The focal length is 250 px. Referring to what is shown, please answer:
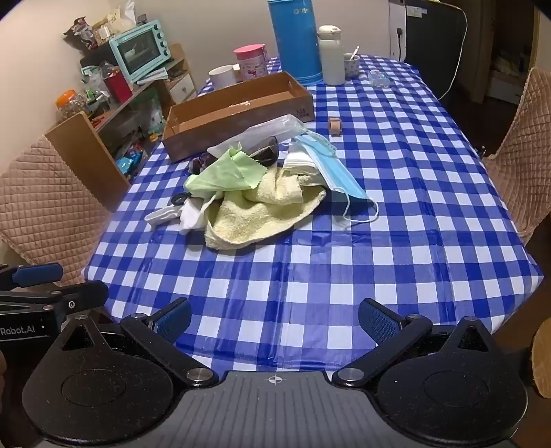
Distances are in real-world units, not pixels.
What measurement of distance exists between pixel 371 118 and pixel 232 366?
0.557 m

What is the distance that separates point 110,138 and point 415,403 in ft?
4.812

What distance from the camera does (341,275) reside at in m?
0.314

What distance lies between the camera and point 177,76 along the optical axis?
4.129ft

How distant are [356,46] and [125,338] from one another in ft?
5.144

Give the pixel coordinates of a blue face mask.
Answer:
[330,165]

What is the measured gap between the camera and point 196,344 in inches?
11.47

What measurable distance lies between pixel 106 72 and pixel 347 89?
1.096 meters

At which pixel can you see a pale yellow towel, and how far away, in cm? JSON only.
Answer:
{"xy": [255, 214], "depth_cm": 36.4}

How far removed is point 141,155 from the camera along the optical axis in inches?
40.23

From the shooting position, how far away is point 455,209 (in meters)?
0.335

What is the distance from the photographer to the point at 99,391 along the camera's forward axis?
4.2 centimetres

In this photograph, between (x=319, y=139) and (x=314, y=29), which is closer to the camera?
(x=319, y=139)

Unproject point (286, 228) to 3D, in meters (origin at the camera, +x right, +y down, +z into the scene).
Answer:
(0.016, -0.014, 0.355)

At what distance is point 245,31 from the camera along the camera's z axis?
1.088 metres

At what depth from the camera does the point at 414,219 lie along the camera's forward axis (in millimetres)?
339

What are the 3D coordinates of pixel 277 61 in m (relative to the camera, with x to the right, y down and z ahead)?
(0.012, -0.722, 0.874)

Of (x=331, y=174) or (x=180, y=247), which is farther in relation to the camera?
(x=180, y=247)

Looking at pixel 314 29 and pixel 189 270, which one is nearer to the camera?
pixel 189 270

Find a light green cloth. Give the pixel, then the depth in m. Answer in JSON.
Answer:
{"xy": [220, 172], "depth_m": 0.344}
